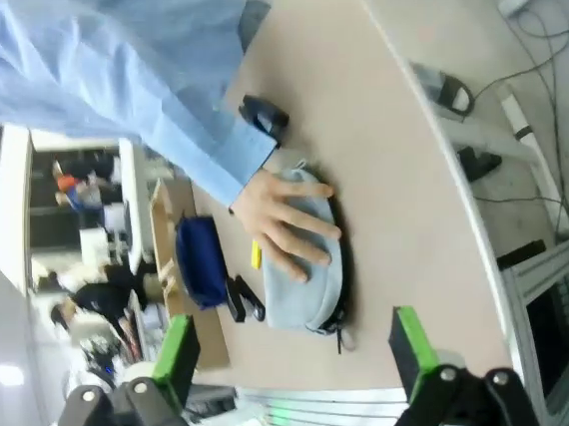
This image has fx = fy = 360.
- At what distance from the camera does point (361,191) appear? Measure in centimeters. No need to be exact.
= 41
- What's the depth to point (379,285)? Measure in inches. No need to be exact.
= 15
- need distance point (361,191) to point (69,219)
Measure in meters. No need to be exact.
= 5.53
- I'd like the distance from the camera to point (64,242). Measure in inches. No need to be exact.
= 185
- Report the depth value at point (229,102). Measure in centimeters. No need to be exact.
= 72
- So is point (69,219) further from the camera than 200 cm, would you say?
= Yes.
